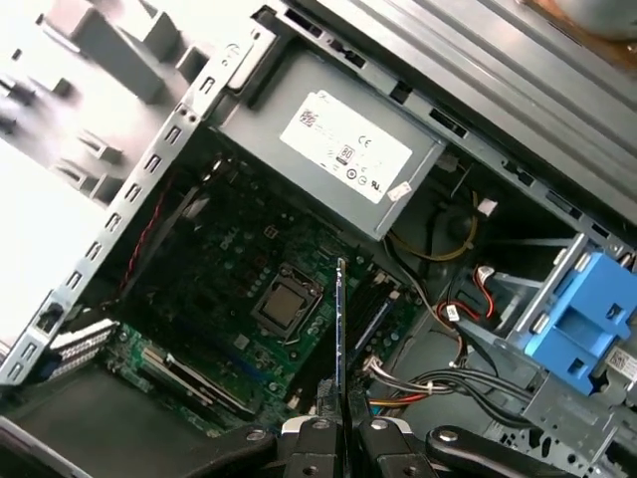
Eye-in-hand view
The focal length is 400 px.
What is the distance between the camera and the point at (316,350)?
approximately 400 mm
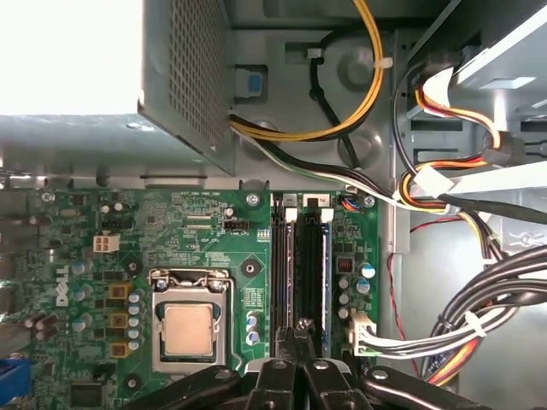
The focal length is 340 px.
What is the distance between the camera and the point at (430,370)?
approximately 166 mm
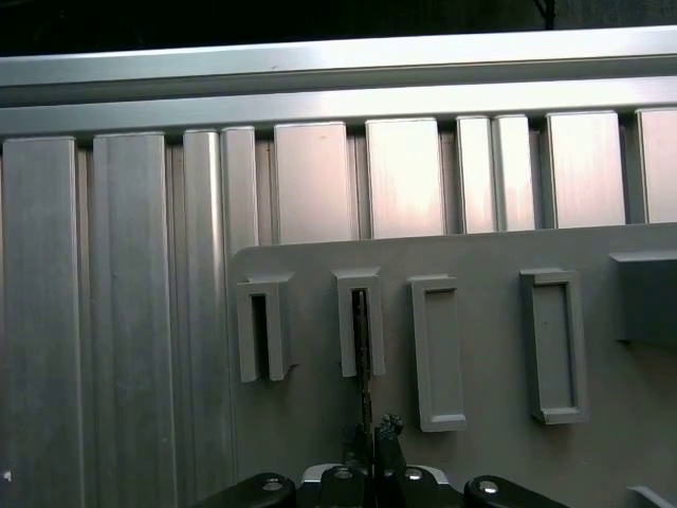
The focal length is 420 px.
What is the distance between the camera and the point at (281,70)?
approximately 180 mm
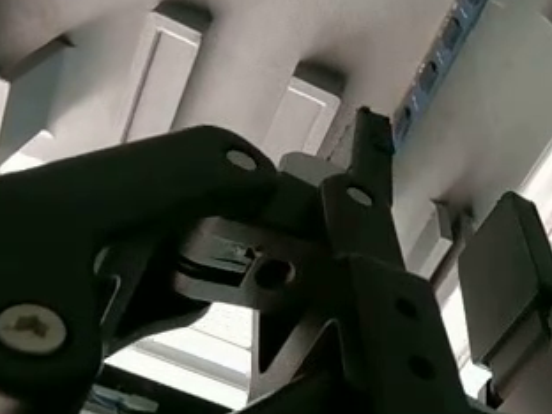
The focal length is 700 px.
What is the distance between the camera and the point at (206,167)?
approximately 107 mm
